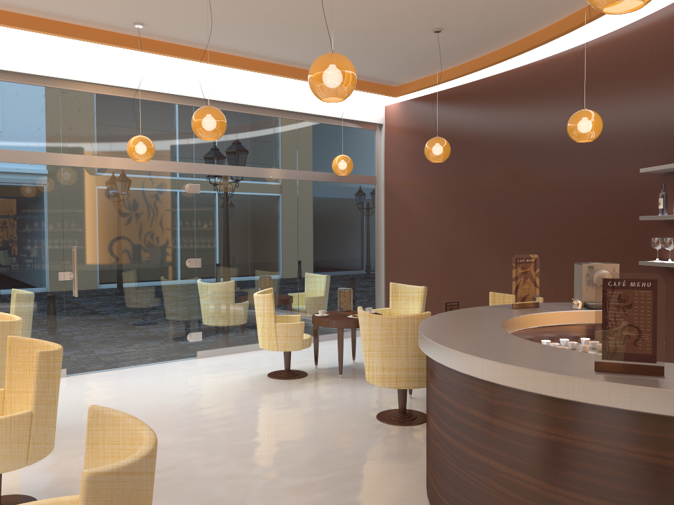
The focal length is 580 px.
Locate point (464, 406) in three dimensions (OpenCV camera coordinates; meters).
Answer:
(0.64, 0.77, 2.92)

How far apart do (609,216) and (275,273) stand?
454cm

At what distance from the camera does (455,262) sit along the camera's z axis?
850 cm

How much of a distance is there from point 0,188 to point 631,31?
6907 millimetres

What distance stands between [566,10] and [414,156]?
11.2ft

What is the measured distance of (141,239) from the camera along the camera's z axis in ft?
24.4

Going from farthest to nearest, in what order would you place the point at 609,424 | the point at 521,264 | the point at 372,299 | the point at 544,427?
the point at 372,299
the point at 521,264
the point at 544,427
the point at 609,424

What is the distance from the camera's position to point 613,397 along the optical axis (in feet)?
7.40

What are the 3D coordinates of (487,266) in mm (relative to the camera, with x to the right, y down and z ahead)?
(2058, 194, 7987)

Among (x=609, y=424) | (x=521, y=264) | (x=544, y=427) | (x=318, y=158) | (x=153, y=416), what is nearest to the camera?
(x=609, y=424)

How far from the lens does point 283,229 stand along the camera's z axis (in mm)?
8668

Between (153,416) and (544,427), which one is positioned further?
(153,416)

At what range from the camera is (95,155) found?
7066mm

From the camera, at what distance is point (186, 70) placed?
7.64 meters

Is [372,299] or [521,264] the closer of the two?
[521,264]

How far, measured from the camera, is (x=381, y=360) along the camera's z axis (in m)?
5.03

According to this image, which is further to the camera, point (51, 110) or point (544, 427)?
point (51, 110)

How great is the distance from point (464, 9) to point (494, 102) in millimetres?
2000

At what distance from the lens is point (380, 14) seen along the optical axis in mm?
6179

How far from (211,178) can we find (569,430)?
6409 mm

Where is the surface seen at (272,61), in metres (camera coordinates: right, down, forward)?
(-0.86, -2.56, 7.83)

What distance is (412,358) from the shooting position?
496 centimetres

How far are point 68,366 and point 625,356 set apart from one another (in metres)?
6.37
